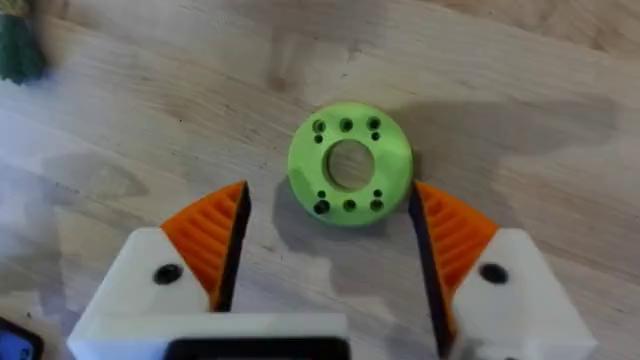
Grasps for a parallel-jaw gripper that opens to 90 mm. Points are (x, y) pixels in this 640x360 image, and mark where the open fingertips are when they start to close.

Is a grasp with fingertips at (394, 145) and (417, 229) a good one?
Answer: No

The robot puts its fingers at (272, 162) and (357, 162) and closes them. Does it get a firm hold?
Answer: Yes

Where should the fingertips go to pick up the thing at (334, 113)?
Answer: [[296, 121], [417, 139]]

